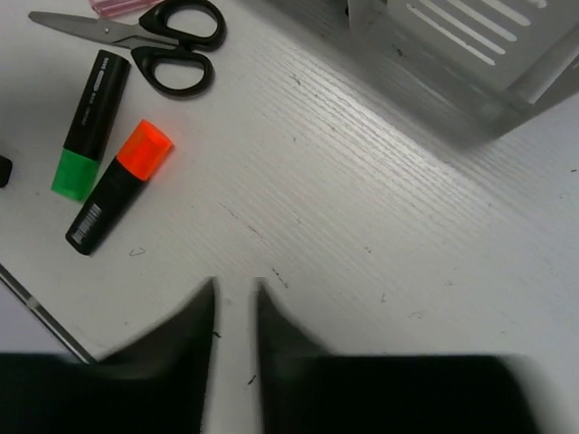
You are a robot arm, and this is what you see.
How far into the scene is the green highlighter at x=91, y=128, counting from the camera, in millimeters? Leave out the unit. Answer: 275
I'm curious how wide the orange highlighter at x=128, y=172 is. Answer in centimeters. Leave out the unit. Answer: 2.6
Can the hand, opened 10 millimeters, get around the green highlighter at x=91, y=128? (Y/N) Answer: N
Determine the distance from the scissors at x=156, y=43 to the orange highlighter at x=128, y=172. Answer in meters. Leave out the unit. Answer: 0.090
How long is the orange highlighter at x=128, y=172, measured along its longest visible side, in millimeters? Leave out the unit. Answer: 105
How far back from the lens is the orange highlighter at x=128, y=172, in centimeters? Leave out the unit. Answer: 26.8
